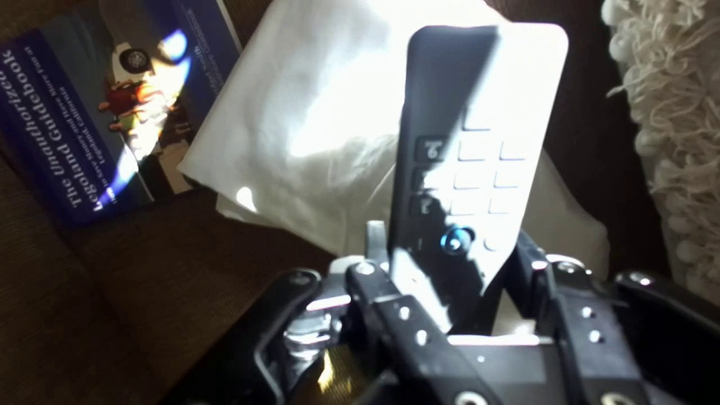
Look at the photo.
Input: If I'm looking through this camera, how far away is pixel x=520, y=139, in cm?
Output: 12.6 cm or so.
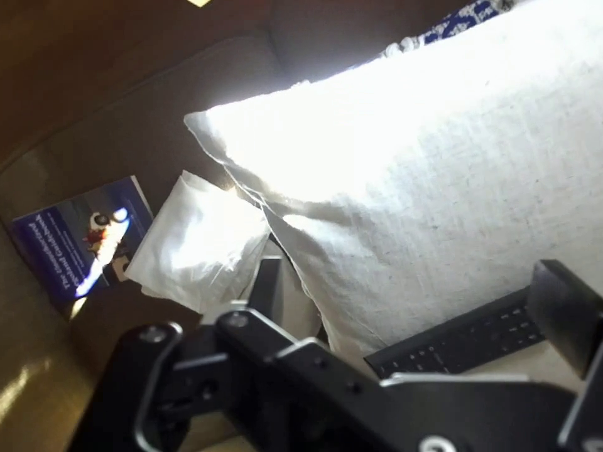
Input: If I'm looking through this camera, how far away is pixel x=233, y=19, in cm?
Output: 63.3 cm or so.
